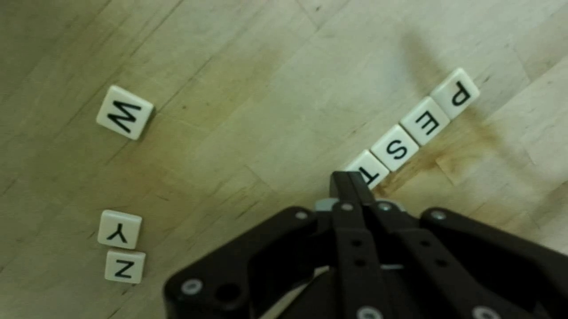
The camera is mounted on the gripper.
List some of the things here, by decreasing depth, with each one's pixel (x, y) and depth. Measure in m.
- white letter tile: [121, 266], 0.173 m
- white letter tile: [396, 146], 0.168 m
- white letter tile: [117, 229], 0.165 m
- white letter tile: [424, 122], 0.164 m
- white letter tile: [458, 91], 0.159 m
- white letter tile: [121, 111], 0.143 m

